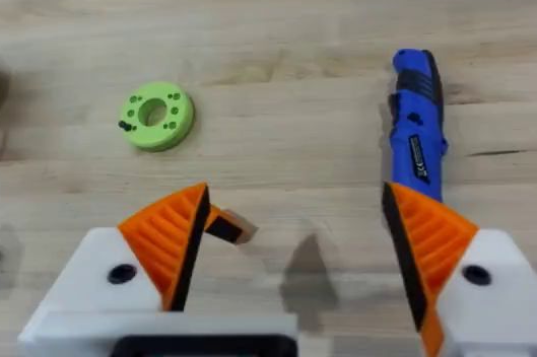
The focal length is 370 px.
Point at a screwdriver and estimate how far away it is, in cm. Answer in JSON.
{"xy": [418, 124], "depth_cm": 36.7}
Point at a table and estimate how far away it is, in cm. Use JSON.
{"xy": [295, 113], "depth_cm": 43.8}
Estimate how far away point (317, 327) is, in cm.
36.1
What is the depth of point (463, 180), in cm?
38.2
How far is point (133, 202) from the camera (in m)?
0.436
